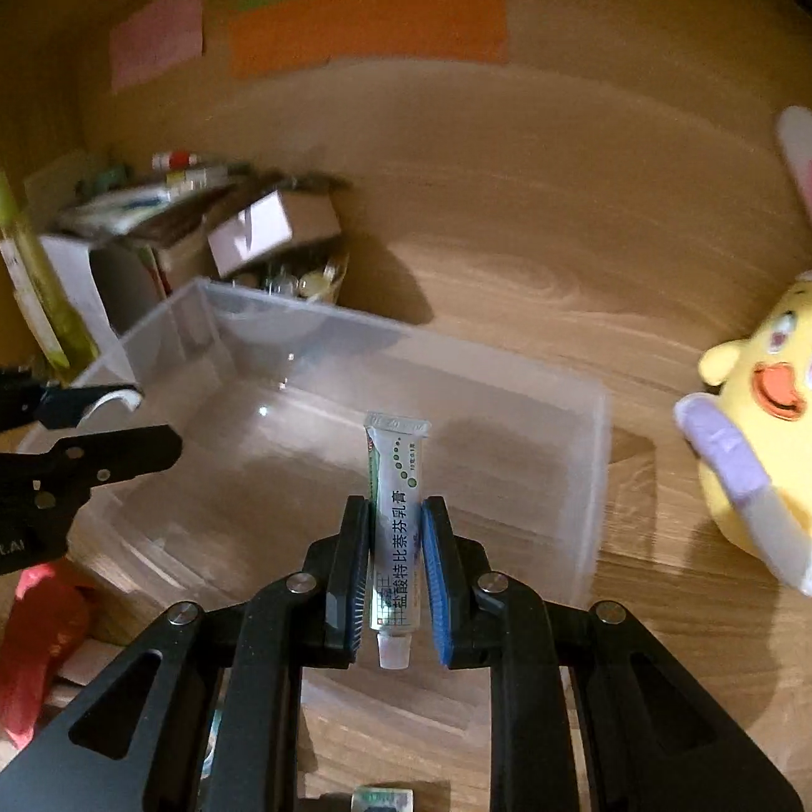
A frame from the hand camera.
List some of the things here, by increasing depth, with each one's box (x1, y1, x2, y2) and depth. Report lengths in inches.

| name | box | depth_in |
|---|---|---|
| white cardboard box | [208, 191, 340, 277] | 8.5 |
| clear plastic box | [72, 280, 610, 753] | 10.2 |

